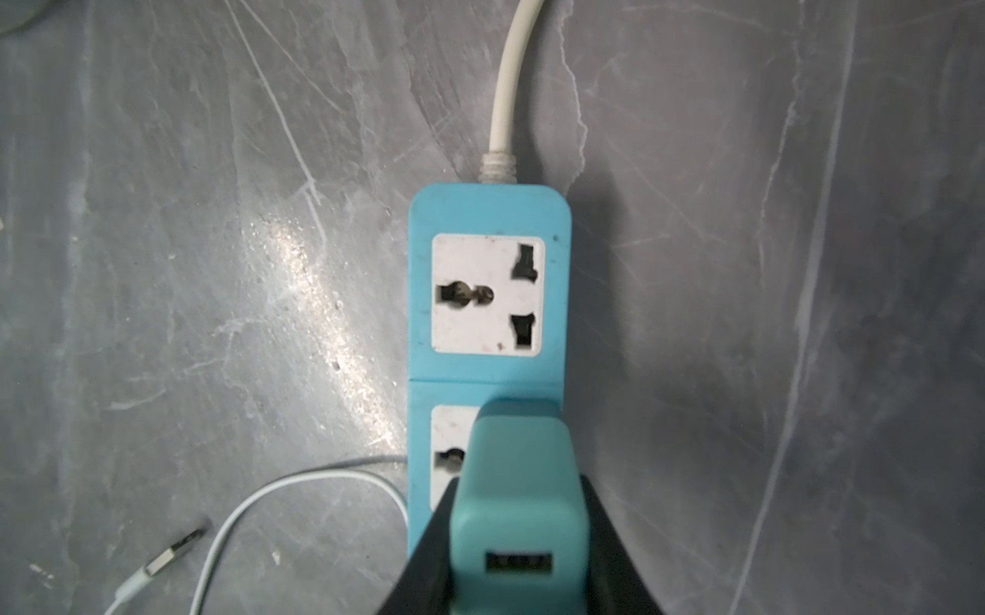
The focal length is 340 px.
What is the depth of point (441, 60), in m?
0.108
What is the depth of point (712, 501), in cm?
12.1
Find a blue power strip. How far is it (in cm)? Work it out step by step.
Position in the image: (456, 376)
Edge pixels: (409, 368), (564, 368)
Size in the image = 564 - 409 = 155 px
True size ~ 4.2 cm
Distance from the camera = focal length * true size / size in the image = 340 * 4.2 / 155 = 9.2 cm
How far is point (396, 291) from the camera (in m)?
0.119
